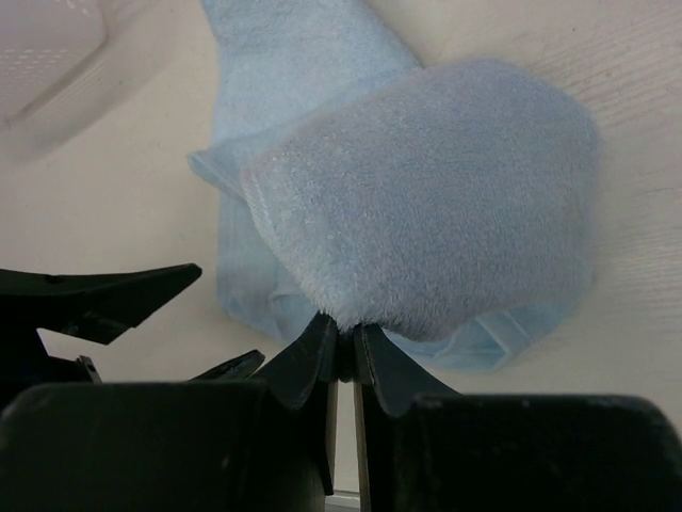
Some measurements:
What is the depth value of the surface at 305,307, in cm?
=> 30.8 centimeters
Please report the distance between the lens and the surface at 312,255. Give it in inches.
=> 5.6 inches
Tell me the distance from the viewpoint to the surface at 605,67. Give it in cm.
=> 19.4 centimeters
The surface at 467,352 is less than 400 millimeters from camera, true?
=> yes
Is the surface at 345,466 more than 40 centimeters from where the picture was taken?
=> no
